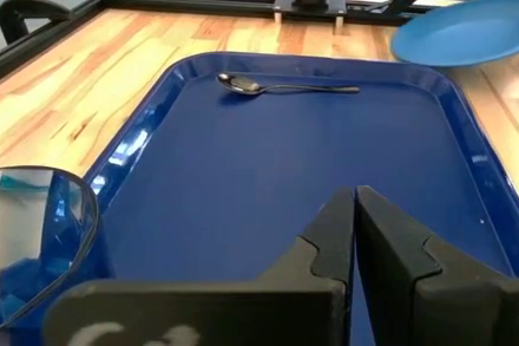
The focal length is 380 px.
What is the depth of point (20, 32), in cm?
57.5
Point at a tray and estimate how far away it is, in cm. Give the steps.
Position in the image: (219, 169)
Edges: (92, 168), (499, 164)
Size in the image = sqrt((499 - 92)^2 + (168 - 164)^2) = 407 px
Actual size ≈ 34.7 cm
Distance from the camera = focal length * actual size / size in the image = 380 * 34.7 / 407 = 32.4 cm
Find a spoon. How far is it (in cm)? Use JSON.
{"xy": [237, 84], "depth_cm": 45.5}
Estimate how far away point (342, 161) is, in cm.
37.0
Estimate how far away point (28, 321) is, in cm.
12.6
